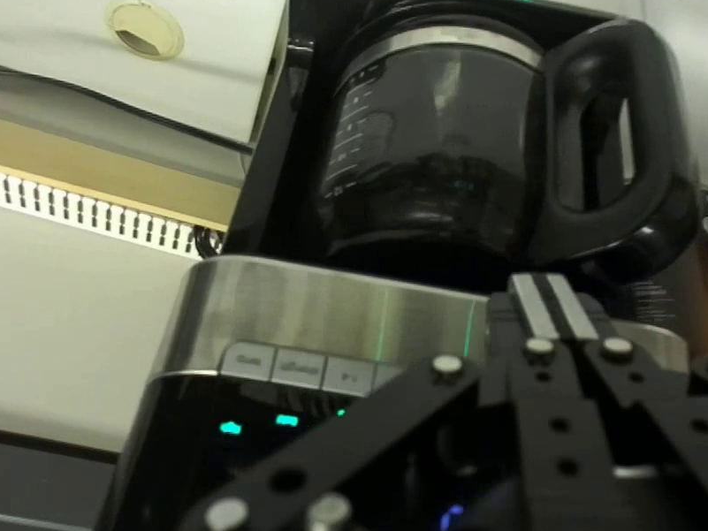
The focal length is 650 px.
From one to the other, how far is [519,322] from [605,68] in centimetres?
19.5

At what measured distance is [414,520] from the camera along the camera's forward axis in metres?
0.114

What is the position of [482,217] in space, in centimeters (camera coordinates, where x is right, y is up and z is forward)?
(5.6, 2.1, 27.8)

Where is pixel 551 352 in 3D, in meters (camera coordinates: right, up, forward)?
(0.039, -0.017, 0.124)

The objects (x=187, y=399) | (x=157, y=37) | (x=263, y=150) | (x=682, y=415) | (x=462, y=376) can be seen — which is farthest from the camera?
(x=157, y=37)

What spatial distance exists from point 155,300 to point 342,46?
13.88 inches

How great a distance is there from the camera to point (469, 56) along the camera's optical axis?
31.1 cm

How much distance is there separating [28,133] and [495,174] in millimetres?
507

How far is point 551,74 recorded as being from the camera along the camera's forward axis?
0.307 metres

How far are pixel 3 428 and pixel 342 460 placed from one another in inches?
20.77

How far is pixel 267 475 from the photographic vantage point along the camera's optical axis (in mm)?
96

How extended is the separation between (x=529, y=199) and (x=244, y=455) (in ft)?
0.520

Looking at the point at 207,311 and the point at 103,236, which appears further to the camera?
the point at 103,236

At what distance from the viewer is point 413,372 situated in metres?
0.121

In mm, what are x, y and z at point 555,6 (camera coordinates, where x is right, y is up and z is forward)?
(103, 133, 322)

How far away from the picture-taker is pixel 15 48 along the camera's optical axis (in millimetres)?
684

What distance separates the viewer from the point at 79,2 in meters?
0.622

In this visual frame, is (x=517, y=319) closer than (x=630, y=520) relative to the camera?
No

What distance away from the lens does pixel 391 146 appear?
0.991 ft

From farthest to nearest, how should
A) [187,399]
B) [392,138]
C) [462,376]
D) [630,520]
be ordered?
[392,138], [187,399], [462,376], [630,520]

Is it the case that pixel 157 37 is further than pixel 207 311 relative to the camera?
Yes

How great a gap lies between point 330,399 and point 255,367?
0.026m

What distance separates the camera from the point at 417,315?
0.221 metres
